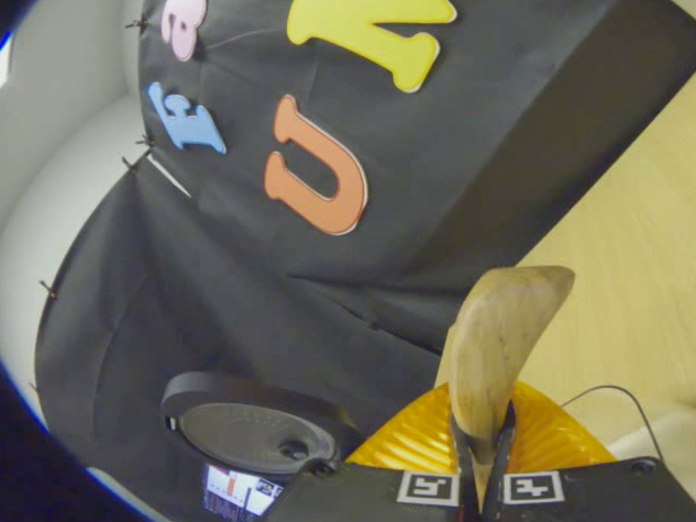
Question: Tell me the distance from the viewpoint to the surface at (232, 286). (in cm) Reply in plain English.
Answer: Its depth is about 108.5 cm.

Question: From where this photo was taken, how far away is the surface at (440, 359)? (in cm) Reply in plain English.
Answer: Estimated at 108.2 cm.

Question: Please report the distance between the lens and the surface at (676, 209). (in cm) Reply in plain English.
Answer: The depth is 28.1 cm.

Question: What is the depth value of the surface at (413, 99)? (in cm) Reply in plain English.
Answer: 53.5 cm, roughly.

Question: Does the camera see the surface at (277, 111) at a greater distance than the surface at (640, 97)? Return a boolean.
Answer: True

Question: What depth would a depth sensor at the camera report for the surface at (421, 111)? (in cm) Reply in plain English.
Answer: Roughly 54.4 cm from the viewpoint.

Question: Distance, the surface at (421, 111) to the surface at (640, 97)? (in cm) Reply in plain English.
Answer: My estimate is 35.8 cm.

